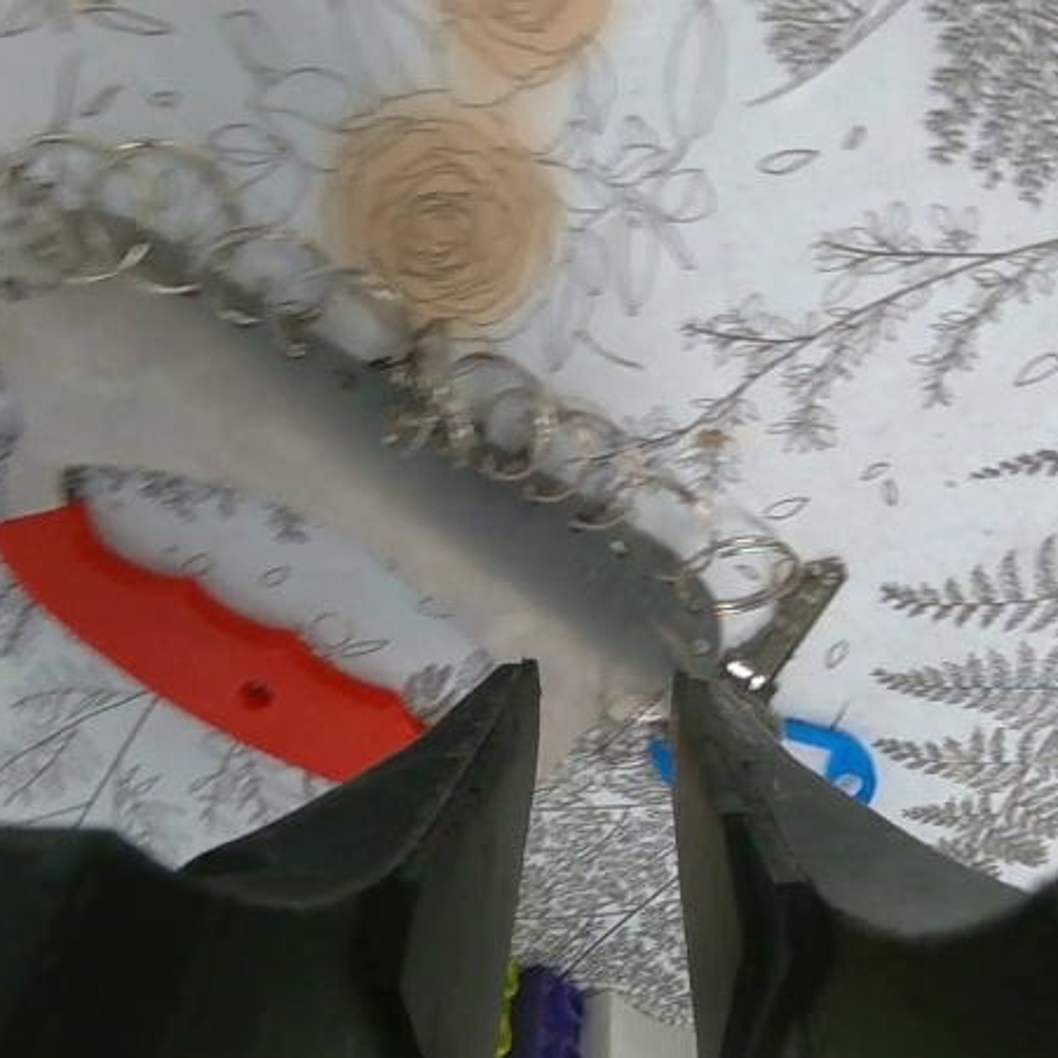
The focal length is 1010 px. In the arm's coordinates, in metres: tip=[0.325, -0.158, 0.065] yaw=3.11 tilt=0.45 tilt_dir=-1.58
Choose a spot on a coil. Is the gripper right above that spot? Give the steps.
Coil: pixel (29, 205)
Spot straight below the gripper: (602, 556)
Gap right in the picture ≈ -0.098 m
Gap up in the picture ≈ 0.066 m
Picture right, in the arm's axes = (cos(yaw), sin(yaw)) = (cos(3.11), sin(3.11)) = (-1.000, 0.032)
Picture up, in the arm's axes = (-sin(yaw), cos(yaw)) = (-0.032, -1.000)
Move = gap right * picture right + gap up * picture up = -0.098 * (-1.000, 0.032) + 0.066 * (-0.032, -1.000) = (0.096, -0.069) m
New position = tip + move = (0.325, -0.158) + (0.096, -0.069) = (0.421, -0.227) m
Distance to move = sqrt(0.096^2 + (-0.069)^2) = 0.118 m
Lined up (within 0.02 m)? 0.118 >= 0.02, so no
